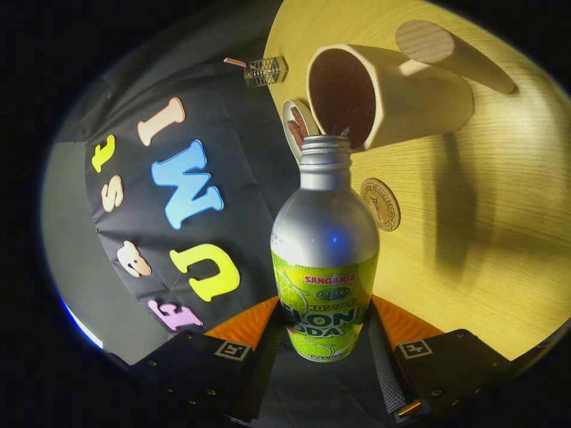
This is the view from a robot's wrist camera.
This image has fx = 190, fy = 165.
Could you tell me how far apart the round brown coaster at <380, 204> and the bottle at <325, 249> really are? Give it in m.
Around 0.254 m.
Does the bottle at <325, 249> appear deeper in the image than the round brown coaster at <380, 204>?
No.
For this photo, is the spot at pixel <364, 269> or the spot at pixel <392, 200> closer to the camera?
It looks like the spot at pixel <364, 269> is nearer.
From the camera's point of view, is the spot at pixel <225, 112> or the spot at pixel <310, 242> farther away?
The spot at pixel <225, 112> is the farther one.
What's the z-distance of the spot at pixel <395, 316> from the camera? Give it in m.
Looks like 0.090 m.
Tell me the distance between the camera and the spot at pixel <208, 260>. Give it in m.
I'd say 0.794 m.
